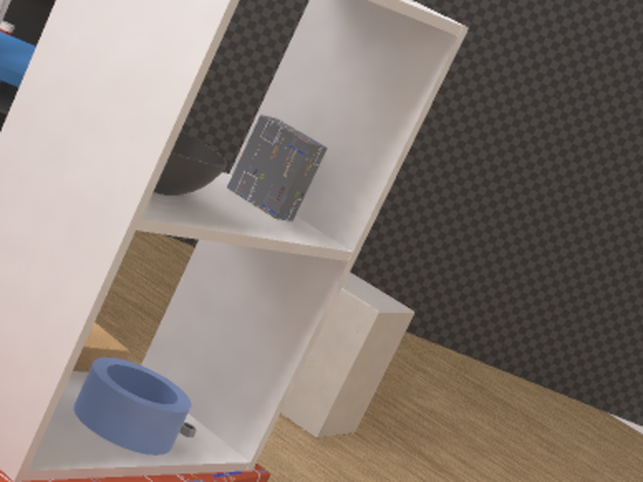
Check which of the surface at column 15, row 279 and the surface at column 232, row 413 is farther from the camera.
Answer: The surface at column 232, row 413
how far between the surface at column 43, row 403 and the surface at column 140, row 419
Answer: Around 0.6 ft
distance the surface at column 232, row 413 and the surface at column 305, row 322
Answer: Around 0.4 ft
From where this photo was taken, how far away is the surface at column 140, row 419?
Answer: Around 4.7 ft
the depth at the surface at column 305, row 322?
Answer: Around 5.0 ft
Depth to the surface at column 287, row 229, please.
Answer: Around 4.8 ft
